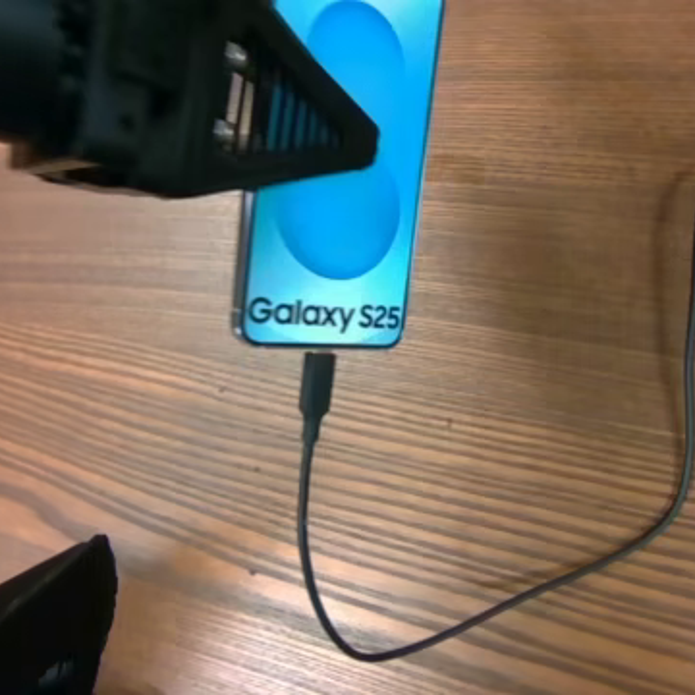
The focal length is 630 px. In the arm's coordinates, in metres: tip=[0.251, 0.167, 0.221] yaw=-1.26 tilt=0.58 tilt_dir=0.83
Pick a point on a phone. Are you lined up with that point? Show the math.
Phone: at (327, 244)
Going straight down, the gripper lands at: (562, 445)
Error right in the image ≈ -0.068 m
Error up in the image ≈ 0.079 m
Image right, in the arm's axes = (cos(yaw), sin(yaw)) = (cos(-1.26), sin(-1.26)) = (0.306, -0.952)
Image up, in the arm's axes = (-sin(yaw), cos(yaw)) = (0.952, 0.306)
Move = error right * image right + error up * image up = -0.068 * (0.306, -0.952) + 0.079 * (0.952, 0.306) = (0.054, 0.089) m
New position = tip + move = (0.251, 0.167) + (0.054, 0.089) = (0.305, 0.256) m
Distance to move = sqrt(0.054^2 + 0.089^2) = 0.104 m
Lined up (within 0.02 m)? 0.104 >= 0.02, so no
